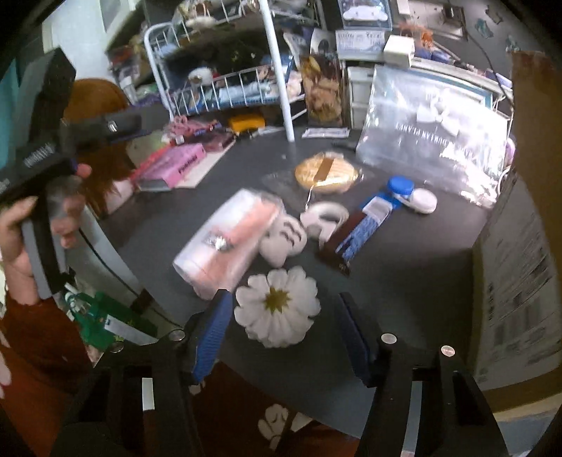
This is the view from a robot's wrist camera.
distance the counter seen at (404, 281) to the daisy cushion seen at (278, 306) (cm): 10.1
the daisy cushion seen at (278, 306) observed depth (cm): 13.8
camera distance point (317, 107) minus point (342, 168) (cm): 12.8
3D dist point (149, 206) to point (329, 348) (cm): 32.3
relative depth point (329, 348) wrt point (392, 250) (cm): -4.1
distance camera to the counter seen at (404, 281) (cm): 14.9
